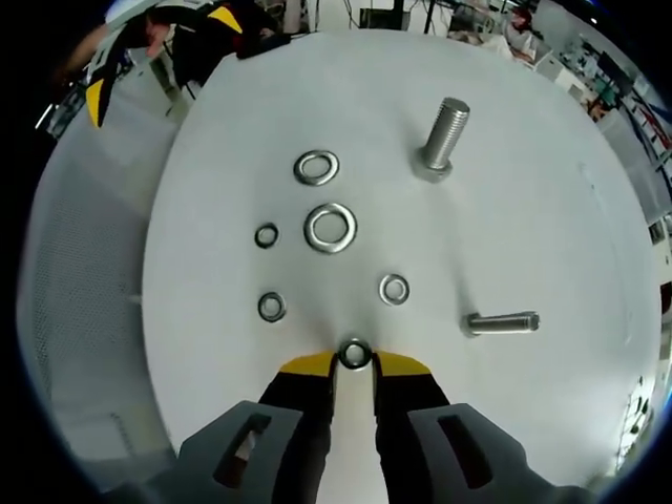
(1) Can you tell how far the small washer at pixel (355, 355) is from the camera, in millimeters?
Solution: 121 mm.
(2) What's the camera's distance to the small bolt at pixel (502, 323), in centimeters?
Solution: 8.9 cm.
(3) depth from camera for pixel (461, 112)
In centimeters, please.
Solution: 9.7 cm.
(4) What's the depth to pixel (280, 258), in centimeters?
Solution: 14.0 cm.
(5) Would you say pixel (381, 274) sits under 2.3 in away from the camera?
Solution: No.
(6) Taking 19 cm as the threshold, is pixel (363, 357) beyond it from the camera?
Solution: No.
